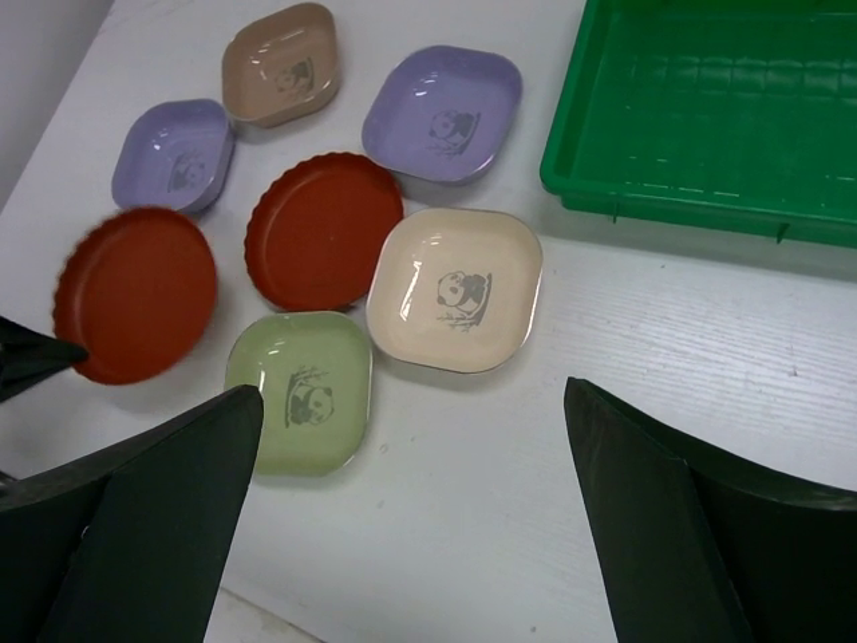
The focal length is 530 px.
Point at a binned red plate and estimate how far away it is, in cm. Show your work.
Location: (135, 298)
Opposite edges: (64, 338), (210, 250)
Size in the image = sqrt((210 - 64)**2 + (338 - 250)**2) = 170 px
Real size ~ 16.6 cm
Distance from the camera = focal length * real size / size in the image = 530 * 16.6 / 170 = 51.8 cm
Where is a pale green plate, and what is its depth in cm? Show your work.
Location: (308, 361)
Opposite edges: (299, 314), (299, 474)
Size in the image = 474 - 314 = 160 px
Real size ~ 14.4 cm
Distance from the camera = focal length * real size / size in the image = 530 * 14.4 / 160 = 47.7 cm
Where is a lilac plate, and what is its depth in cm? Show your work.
Location: (438, 121)
Opposite edges: (380, 91), (506, 133)
Size in the image = sqrt((506 - 380)**2 + (133 - 91)**2) = 133 px
Real size ~ 13.6 cm
Distance from the camera = focal length * real size / size in the image = 530 * 13.6 / 133 = 54.2 cm
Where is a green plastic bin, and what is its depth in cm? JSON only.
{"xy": [706, 113], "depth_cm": 45.7}
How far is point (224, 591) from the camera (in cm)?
45.9
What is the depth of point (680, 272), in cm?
42.8
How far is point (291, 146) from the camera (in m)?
0.583
